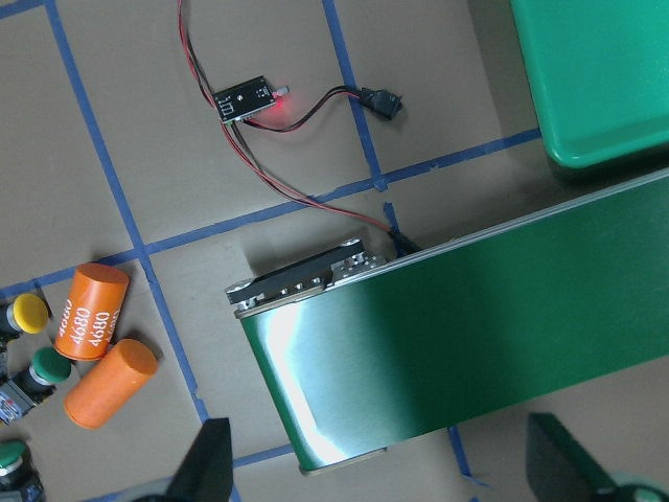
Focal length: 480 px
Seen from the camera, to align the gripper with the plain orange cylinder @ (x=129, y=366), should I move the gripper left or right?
left
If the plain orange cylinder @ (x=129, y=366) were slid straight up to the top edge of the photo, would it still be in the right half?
no
